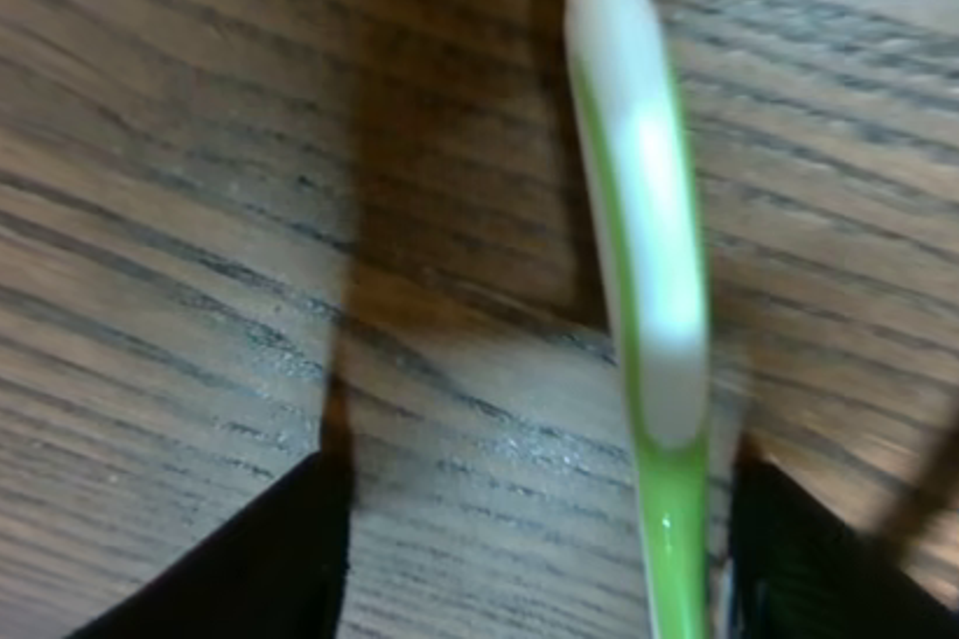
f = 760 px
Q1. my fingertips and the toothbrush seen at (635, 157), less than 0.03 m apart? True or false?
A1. False

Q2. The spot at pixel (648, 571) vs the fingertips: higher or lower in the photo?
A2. Lower

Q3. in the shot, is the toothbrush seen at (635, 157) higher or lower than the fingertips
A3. Higher

